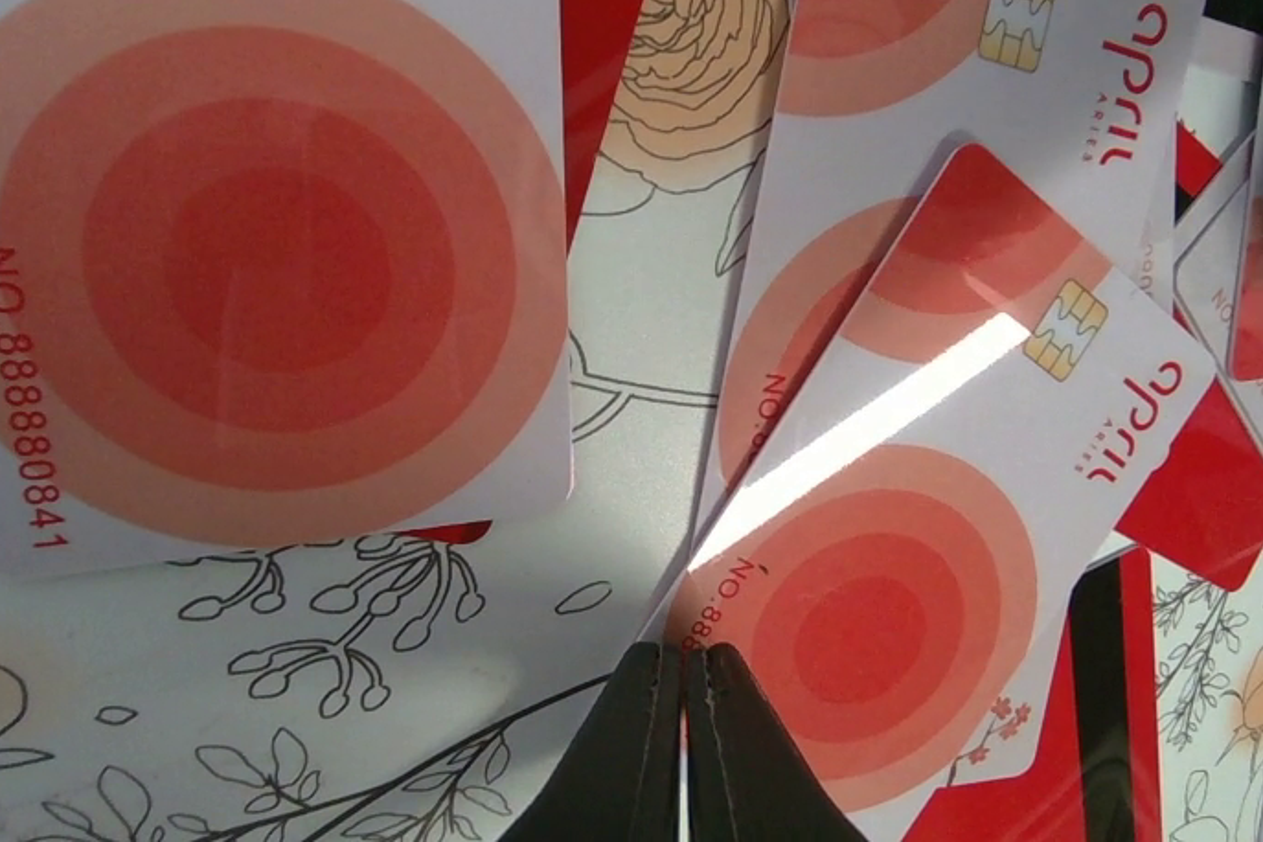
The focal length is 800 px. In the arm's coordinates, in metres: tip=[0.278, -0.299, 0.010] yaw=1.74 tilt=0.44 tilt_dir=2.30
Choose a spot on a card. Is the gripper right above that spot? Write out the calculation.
Card: pixel (236, 217)
Where the gripper would land: (674, 670)
Error right in the picture ~ -0.042 m
Error up in the picture ~ 0.055 m
Picture right, in the arm's axes = (cos(yaw), sin(yaw)) = (cos(1.74), sin(1.74)) = (-0.168, 0.986)
Picture up, in the arm's axes = (-sin(yaw), cos(yaw)) = (-0.986, -0.168)
Move = error right * picture right + error up * picture up = -0.042 * (-0.168, 0.986) + 0.055 * (-0.986, -0.168) = (-0.047, -0.051) m
Target = tip + move = (0.278, -0.299) + (-0.047, -0.051) = (0.231, -0.350) m
Length of the move = sqrt((-0.047)**2 + (-0.051)**2) = 0.069 m
Lined up (within 0.02 m)? 0.069 >= 0.02, so no
